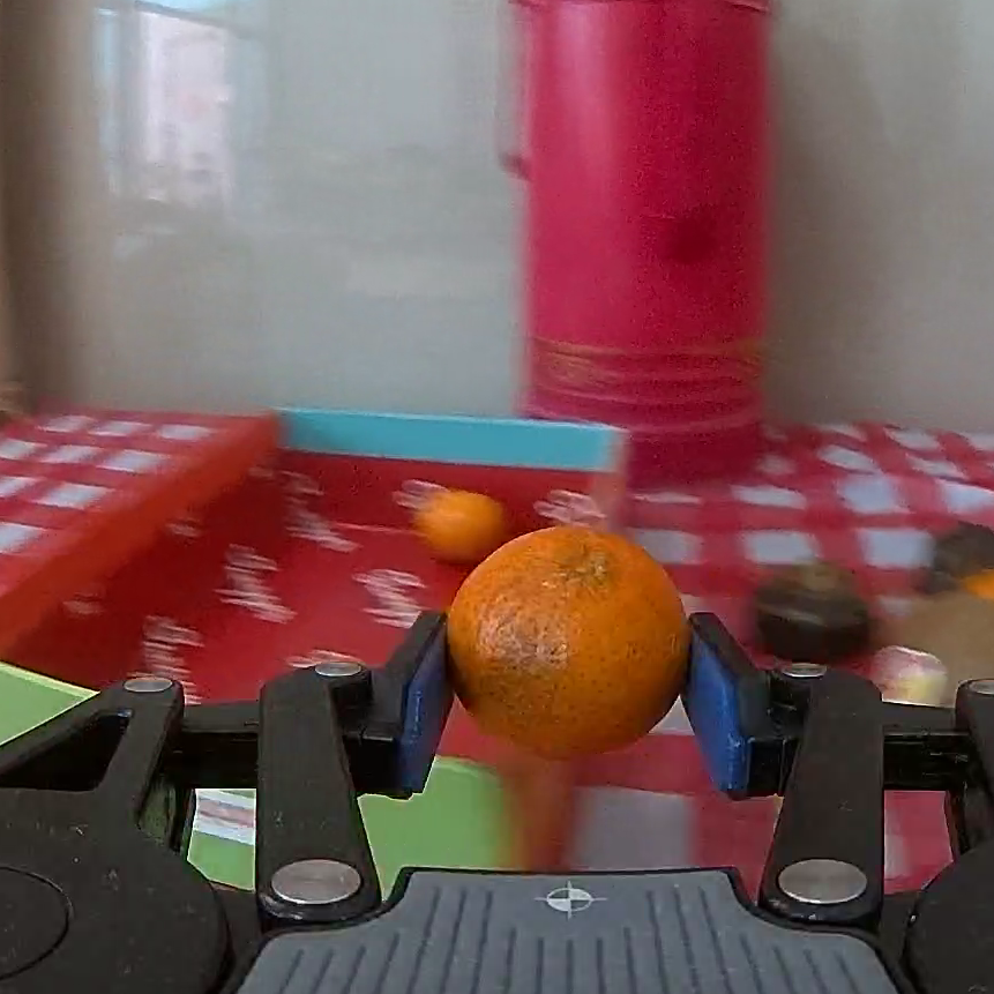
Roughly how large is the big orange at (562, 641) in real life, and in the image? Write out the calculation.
Physical size ~ 3.6 cm
Endpoints: (448, 641), (687, 641)
Size in the image = 687 - 448 = 239 px
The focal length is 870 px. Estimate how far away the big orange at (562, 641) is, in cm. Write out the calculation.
Depth = focal length * physical size / size in the image = 870 * 3.6 / 239 = 13.1 cm
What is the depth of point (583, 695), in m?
0.120
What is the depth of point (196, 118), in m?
0.585
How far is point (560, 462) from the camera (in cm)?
37.6
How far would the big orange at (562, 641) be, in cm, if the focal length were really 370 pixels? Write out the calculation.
Depth = focal length * physical size / size in the image = 370 * 3.6 / 239 = 5.6 cm
